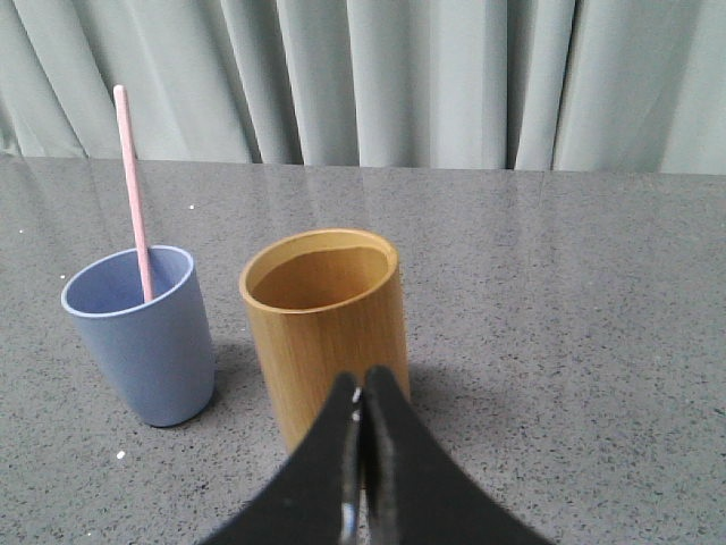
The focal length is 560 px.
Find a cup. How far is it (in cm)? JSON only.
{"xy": [150, 346], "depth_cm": 33.1}
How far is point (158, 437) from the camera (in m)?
0.371
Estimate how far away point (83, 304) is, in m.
0.350
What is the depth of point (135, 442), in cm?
37.0
